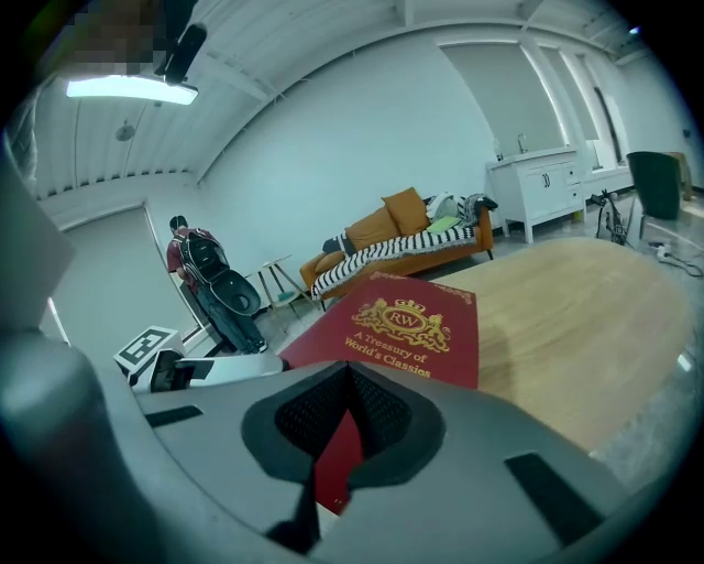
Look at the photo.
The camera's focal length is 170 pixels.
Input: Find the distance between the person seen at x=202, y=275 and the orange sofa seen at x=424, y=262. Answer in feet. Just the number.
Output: 5.8
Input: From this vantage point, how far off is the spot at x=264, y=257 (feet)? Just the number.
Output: 7.7
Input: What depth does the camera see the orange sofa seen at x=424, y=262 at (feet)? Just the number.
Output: 4.1
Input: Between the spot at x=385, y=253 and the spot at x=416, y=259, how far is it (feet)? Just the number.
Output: 0.8
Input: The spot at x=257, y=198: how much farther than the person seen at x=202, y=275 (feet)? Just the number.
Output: 3.1
